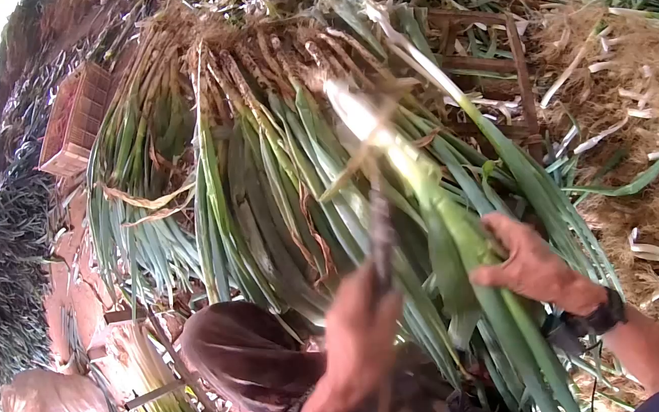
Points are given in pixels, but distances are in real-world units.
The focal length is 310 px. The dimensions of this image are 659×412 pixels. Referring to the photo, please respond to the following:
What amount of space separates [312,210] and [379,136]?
0.199 m

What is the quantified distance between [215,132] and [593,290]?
2.422 ft

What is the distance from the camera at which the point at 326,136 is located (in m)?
0.573

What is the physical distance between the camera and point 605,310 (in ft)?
0.694

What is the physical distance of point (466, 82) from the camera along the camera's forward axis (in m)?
0.965

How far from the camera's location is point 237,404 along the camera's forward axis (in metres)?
0.417

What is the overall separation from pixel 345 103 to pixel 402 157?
0.586 ft

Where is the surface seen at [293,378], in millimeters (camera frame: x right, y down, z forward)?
(-65, 277, 445)

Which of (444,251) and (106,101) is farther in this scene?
(106,101)

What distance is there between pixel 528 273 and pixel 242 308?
47.2 centimetres

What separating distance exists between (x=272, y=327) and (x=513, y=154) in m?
0.544

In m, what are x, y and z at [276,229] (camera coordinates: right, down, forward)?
(-0.105, 0.046, 0.607)

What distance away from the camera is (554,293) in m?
0.242

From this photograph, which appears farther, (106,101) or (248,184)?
(106,101)

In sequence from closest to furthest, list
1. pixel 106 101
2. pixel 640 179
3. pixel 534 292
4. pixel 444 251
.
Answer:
pixel 534 292
pixel 444 251
pixel 640 179
pixel 106 101

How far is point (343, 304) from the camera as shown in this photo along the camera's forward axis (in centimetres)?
30.3

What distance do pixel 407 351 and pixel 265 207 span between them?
0.386 m

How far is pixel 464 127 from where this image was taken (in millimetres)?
907

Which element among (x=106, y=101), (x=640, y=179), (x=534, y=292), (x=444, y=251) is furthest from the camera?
(x=106, y=101)

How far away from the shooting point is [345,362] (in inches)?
11.09

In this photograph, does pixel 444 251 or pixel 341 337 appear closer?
pixel 341 337

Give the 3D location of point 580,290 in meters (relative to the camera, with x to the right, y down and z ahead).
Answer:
(0.257, 0.088, 0.235)

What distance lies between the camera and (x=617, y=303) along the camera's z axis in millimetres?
208
